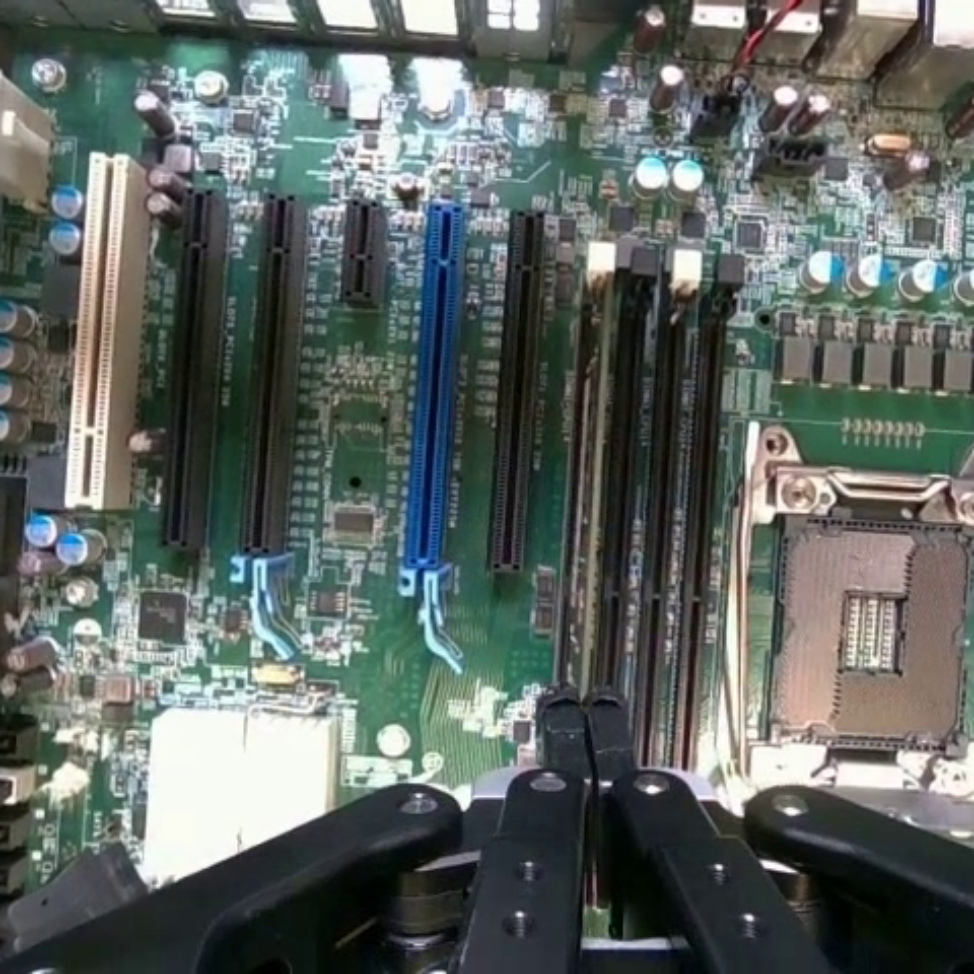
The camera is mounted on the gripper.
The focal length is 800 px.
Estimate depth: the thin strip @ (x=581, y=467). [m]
Roughly 0.204 m

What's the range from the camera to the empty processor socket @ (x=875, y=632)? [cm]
Roughly 20.5 cm

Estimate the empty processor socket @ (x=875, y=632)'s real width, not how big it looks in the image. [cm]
Roughly 4.7 cm

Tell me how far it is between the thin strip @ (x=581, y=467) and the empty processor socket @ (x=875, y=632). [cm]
Roughly 8.7 cm

